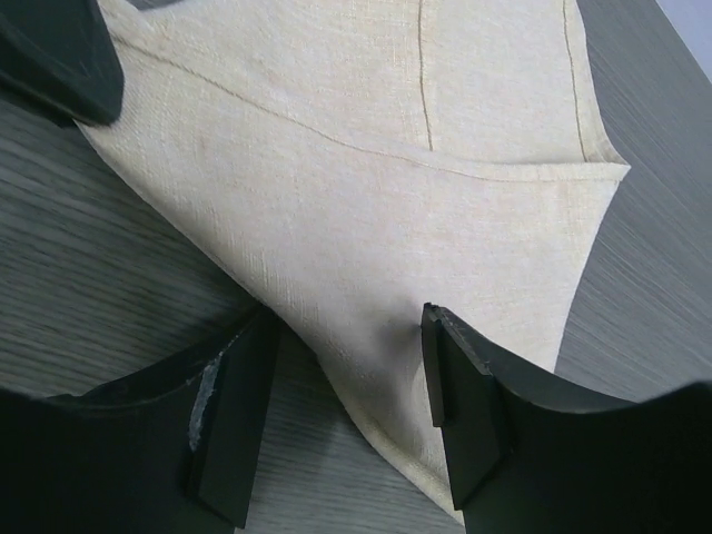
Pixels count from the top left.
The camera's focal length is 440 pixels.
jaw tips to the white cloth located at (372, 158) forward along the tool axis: 7 cm.
